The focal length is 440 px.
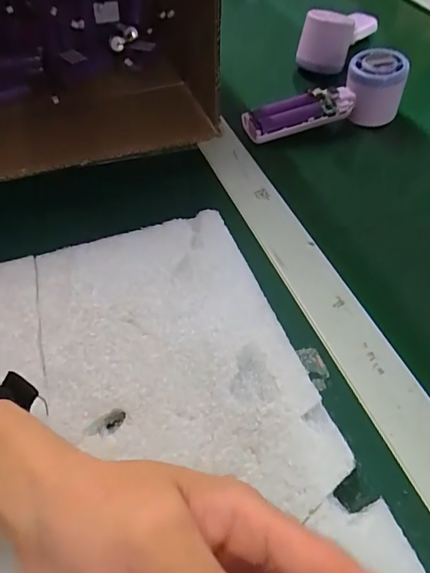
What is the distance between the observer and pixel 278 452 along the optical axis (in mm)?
234

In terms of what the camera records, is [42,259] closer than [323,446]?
No

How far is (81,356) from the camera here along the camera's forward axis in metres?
0.266

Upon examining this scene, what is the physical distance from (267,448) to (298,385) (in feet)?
0.141

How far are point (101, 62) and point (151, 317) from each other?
347mm

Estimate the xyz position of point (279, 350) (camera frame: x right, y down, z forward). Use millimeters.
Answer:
(40, 40, 274)

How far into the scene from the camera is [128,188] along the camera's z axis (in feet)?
1.187

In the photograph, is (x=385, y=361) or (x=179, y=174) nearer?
(x=385, y=361)

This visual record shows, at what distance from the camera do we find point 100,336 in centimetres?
27.5

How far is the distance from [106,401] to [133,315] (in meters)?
0.059

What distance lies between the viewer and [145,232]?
1.092ft

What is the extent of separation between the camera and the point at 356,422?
258 millimetres

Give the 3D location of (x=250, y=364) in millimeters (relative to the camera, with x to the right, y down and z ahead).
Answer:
(22, 48, 269)

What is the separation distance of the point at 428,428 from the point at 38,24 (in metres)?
0.505

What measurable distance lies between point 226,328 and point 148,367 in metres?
0.056

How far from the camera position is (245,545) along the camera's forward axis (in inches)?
6.04

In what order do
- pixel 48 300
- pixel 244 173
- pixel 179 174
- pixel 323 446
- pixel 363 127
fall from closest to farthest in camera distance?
1. pixel 323 446
2. pixel 48 300
3. pixel 179 174
4. pixel 244 173
5. pixel 363 127

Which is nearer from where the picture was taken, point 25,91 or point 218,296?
point 218,296

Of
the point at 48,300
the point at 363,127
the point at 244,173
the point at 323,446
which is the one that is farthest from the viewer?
the point at 363,127

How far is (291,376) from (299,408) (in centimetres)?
2.1

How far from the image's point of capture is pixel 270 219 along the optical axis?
0.372 meters

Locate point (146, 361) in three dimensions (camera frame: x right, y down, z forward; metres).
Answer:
(-0.041, 0.046, 0.266)

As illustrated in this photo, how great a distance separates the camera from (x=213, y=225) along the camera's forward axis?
0.339 meters
